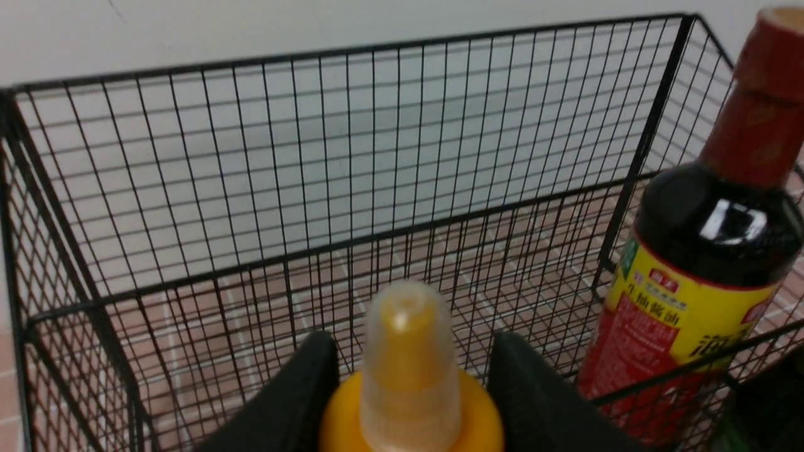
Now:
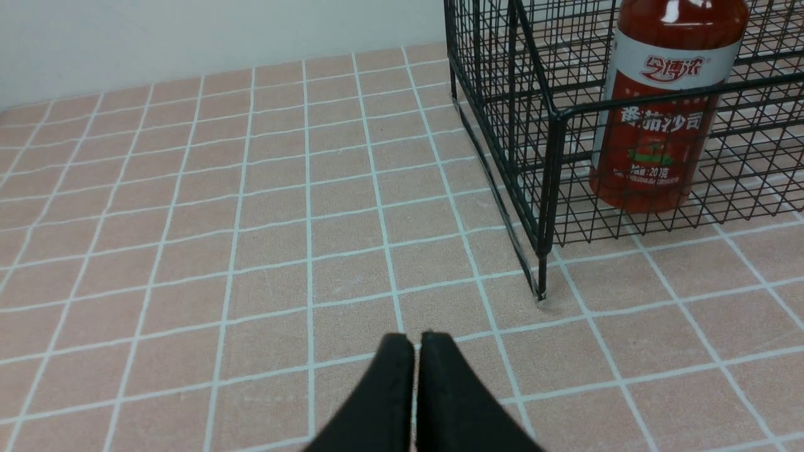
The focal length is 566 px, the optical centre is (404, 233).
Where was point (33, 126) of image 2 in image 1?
out of view
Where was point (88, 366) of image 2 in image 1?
out of view
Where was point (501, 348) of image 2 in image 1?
out of view
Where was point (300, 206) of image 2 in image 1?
out of view
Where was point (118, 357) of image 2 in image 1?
out of view
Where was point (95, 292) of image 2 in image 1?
out of view
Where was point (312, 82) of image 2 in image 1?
out of view
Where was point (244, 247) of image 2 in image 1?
out of view
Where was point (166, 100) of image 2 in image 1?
out of view
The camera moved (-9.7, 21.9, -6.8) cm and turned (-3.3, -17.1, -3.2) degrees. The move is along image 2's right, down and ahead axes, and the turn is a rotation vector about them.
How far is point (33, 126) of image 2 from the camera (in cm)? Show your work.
In image 1: out of view, so can't triangulate
Depth by eye ~ 49.5 cm
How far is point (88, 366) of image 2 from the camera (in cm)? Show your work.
In image 1: out of view, so can't triangulate
Depth by eye ~ 29.4 cm
